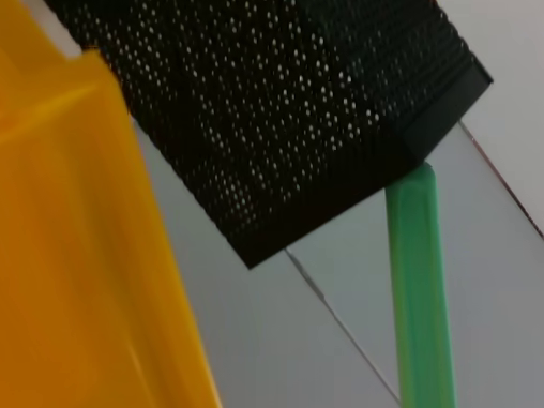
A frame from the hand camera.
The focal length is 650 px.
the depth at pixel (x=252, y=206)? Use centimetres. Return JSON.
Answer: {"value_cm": 19.4}
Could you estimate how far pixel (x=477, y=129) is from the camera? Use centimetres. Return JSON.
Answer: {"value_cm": 84.6}
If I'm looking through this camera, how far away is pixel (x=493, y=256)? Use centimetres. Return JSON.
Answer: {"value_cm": 76.8}
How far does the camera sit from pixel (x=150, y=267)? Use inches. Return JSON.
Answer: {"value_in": 4.1}
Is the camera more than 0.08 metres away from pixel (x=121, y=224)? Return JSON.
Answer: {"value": true}
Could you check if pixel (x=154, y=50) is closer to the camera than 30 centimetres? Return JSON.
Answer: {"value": true}
